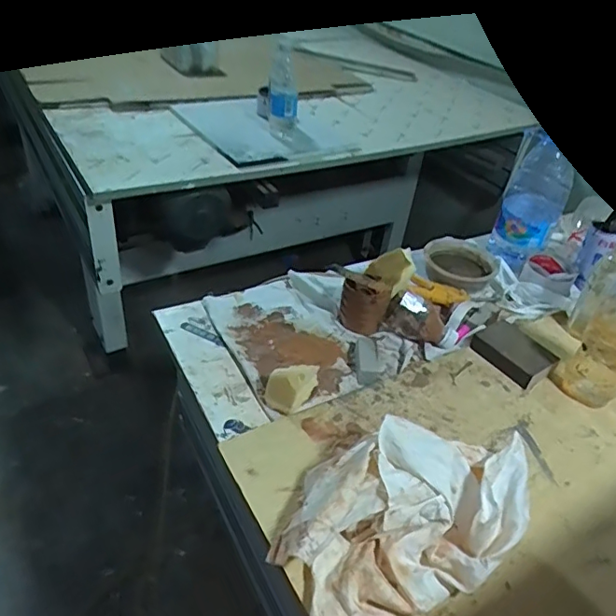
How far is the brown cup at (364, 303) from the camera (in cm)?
78.0
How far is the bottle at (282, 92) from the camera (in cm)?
120.1
